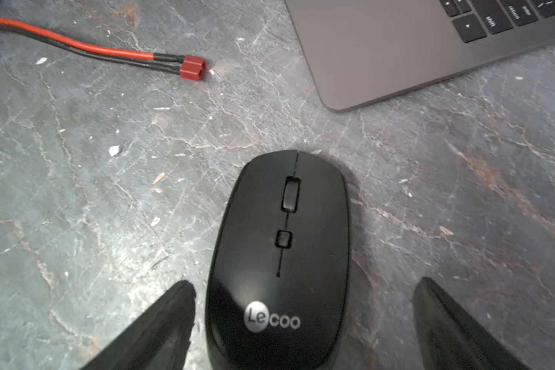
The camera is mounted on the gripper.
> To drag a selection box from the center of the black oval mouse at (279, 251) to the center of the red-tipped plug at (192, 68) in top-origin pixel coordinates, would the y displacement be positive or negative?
negative
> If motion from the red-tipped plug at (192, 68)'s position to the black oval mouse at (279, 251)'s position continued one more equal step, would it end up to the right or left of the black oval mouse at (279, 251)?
right
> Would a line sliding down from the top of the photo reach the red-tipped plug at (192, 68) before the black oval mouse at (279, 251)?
yes
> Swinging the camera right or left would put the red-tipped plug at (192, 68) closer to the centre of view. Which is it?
left
